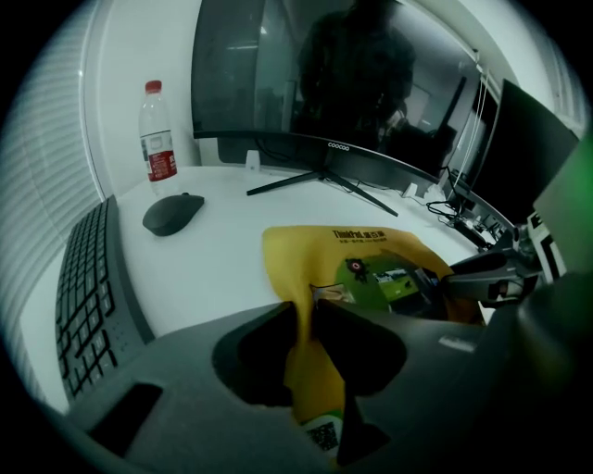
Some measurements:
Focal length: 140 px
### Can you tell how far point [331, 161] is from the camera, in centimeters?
35 centimeters

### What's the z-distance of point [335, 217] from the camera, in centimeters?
24 centimeters

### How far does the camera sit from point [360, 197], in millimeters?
328 millimeters

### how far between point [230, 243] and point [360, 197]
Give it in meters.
0.31 meters

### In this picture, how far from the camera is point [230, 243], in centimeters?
16 centimeters

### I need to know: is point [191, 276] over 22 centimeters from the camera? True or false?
false

